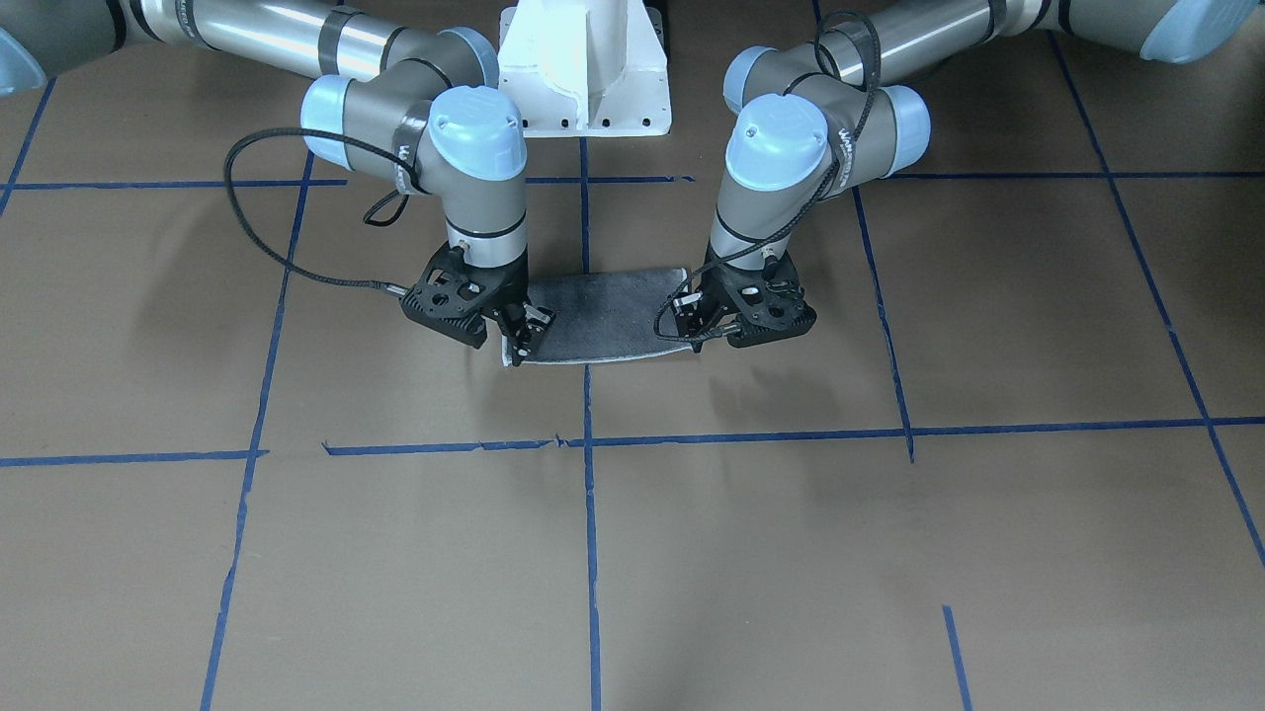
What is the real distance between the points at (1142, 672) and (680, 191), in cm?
81.0
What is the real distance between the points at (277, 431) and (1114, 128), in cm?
129.4
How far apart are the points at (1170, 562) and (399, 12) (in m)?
1.338
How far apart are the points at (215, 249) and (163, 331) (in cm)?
13.0
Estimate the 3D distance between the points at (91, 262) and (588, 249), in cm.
65.9
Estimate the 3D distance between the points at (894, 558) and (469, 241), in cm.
58.8
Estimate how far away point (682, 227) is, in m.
0.969
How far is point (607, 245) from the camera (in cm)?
95.2
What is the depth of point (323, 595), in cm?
75.3
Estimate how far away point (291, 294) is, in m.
0.893
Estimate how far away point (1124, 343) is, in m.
0.923
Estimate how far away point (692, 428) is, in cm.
84.8
